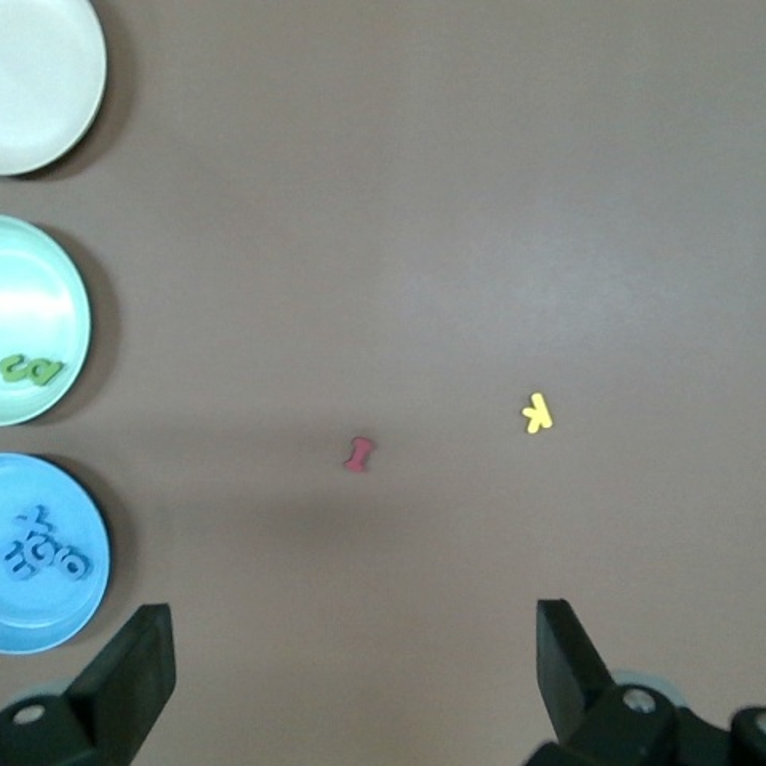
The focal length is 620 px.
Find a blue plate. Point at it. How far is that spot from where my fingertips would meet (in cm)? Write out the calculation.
Where the fingertips would meet: at (357, 610), depth ~ 16.4 cm
Blue plate: at (8, 541), depth ~ 61.2 cm
Forward = object depth - fingertip depth = 61.2 - 16.4 = 44.8 cm
Right of the fingertips ~ -37.8 cm
Down from the fingertips ~ 9.7 cm
Straight-line distance = sqrt(forward**2 + right**2 + down**2) = sqrt(44.8**2 + (-37.8)**2 + 9.7**2) = 59.4 cm
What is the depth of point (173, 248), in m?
0.587
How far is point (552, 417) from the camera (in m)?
0.569
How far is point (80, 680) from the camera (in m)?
0.115
